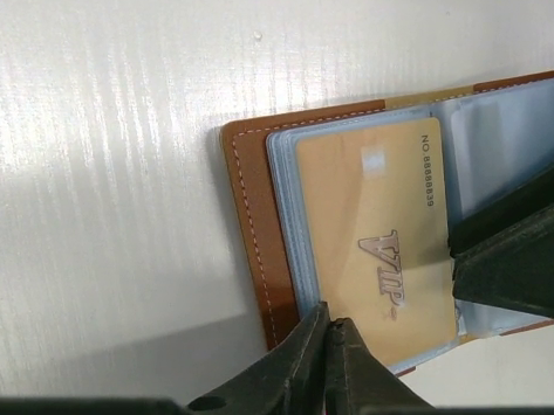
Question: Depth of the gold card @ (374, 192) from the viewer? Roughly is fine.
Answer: 150 millimetres

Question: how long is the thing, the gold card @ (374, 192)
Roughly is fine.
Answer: 83 millimetres

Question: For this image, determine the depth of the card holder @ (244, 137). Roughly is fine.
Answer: 131 millimetres

